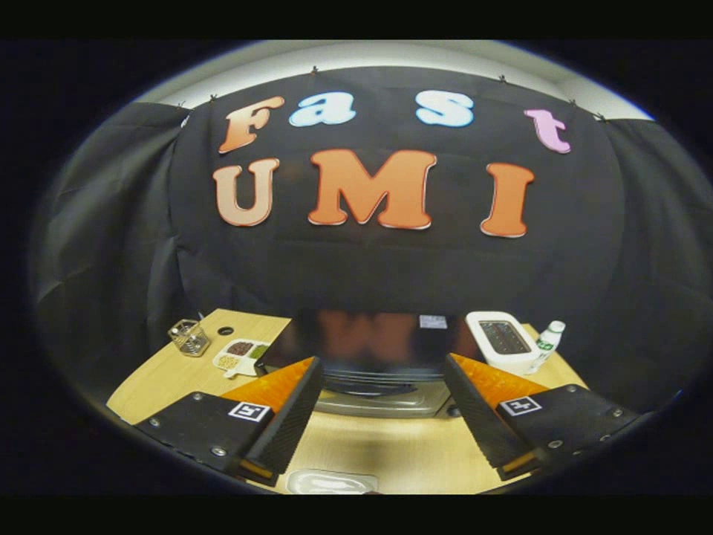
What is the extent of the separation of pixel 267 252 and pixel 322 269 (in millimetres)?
209

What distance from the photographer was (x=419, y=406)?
0.358 metres

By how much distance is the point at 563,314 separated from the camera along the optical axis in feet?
2.099

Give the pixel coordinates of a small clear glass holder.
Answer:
(189, 338)

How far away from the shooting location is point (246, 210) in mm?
741

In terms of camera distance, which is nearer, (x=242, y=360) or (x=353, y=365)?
(x=353, y=365)

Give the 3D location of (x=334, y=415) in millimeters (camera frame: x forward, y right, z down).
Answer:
(412, -54, 347)

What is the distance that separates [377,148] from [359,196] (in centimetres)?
16.3

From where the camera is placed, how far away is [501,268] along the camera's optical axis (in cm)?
63.7

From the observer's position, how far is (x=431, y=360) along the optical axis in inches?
13.92

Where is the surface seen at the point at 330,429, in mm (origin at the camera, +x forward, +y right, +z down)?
(374, -61, 360)

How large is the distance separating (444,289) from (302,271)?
1.489ft

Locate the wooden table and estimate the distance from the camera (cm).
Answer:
(374, 446), 33.3 cm

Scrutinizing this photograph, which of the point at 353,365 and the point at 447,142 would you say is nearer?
the point at 353,365

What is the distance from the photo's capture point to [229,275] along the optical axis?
877 mm

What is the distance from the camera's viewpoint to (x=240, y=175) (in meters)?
0.694

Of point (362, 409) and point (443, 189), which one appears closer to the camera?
point (362, 409)

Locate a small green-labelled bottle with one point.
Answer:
(549, 342)

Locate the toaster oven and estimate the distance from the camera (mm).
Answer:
(359, 342), 413 mm

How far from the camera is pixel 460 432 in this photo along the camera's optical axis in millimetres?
342

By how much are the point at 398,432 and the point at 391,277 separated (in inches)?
19.27
